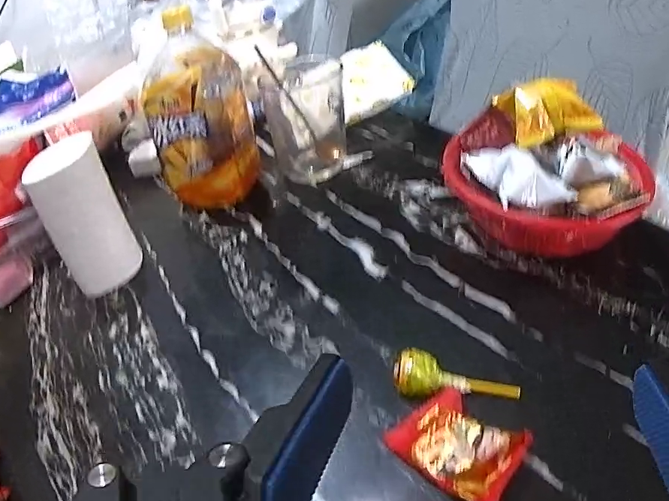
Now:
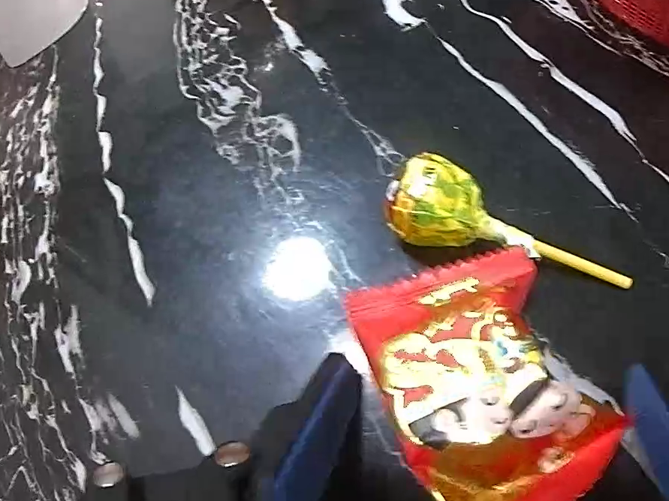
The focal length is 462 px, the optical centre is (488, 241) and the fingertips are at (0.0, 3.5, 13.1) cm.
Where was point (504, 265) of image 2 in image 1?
[453, 396]
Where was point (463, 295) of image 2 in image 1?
[438, 412]
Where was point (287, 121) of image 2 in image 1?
[328, 342]
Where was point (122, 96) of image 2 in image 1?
[209, 329]
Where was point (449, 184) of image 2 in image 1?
[421, 360]
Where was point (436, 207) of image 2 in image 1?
[417, 373]
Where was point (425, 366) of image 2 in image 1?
[432, 447]
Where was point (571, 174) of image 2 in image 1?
[481, 347]
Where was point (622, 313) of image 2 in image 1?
[519, 408]
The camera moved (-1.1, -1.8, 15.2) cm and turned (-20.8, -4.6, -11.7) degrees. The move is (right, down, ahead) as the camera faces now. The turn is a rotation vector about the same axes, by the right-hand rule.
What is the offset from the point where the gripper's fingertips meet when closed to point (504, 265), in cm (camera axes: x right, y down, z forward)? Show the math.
Same point in image 1: (453, 396)
Lens distortion: too large to triangulate
Estimated depth ~ 12.4 cm
Right of the camera = (x - centre x) * depth / focal length = (504 - 488) * 12.4 / 462 = 0.4 cm
Down from the camera = (y - centre y) * depth / focal length = (265 - 241) * 12.4 / 462 = 0.6 cm
From the fingertips = (right, down, depth) - fingertips = (0.4, 0.6, 12.4) - (0.0, 3.5, 13.1) = (0.4, -2.9, -0.7) cm
If I closed now, would that point be between the fingertips? no
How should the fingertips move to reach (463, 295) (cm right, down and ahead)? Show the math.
Same point in image 1: (438, 412)
Lens distortion: too large to triangulate
Estimated depth ~ 11.8 cm
Right of the camera = (x - centre x) * depth / focal length = (463 - 488) * 11.8 / 462 = -0.6 cm
Down from the camera = (y - centre y) * depth / focal length = (295 - 241) * 11.8 / 462 = 1.4 cm
From the fingertips = (right, down, depth) - fingertips = (-0.6, 1.4, 11.8) - (0.0, 3.5, 13.1) = (-0.6, -2.1, -1.3) cm
If I closed now, would that point be between the fingertips? no
